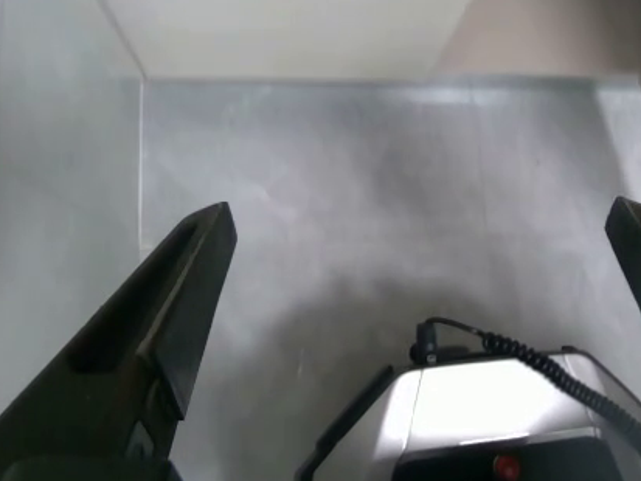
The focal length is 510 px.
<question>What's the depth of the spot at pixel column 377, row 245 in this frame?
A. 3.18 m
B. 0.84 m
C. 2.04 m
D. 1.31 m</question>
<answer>B</answer>
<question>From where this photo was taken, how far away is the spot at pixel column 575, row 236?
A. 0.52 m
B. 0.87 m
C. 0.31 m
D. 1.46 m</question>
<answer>B</answer>
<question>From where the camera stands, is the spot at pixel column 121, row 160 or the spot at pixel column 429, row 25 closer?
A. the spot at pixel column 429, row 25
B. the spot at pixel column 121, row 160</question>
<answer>A</answer>
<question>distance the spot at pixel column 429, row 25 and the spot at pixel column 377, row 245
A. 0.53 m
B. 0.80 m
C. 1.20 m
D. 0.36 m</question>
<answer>D</answer>
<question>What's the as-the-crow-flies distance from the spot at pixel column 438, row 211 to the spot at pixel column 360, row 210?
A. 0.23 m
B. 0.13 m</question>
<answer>B</answer>
